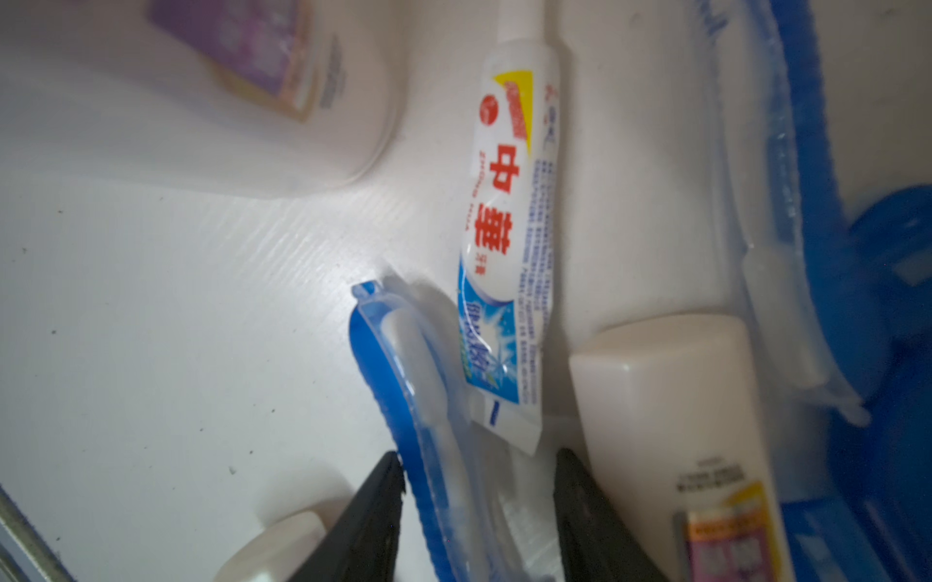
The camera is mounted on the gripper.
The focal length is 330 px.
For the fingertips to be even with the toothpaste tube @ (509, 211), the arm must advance 2 centimetres.
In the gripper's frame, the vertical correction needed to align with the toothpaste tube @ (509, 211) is 7 centimetres up.
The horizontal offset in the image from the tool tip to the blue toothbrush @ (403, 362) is 2 centimetres left.
